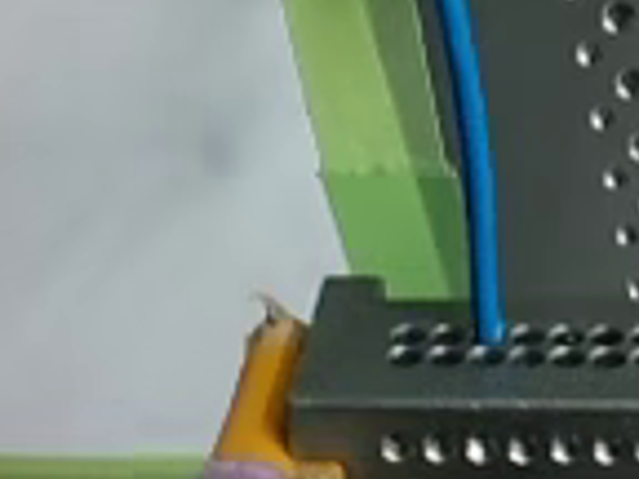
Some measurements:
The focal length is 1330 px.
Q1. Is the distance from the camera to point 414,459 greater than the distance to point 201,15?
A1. no

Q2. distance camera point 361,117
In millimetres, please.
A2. approx. 384 mm

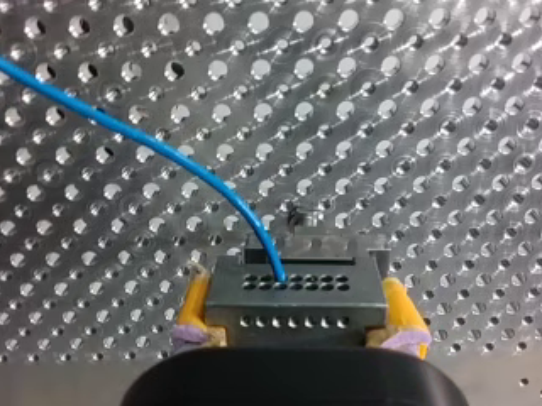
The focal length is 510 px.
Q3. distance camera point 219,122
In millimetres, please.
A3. approx. 246 mm

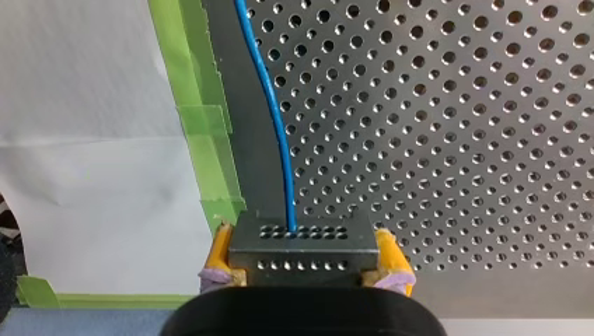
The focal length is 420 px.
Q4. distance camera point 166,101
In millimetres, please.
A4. approx. 344 mm

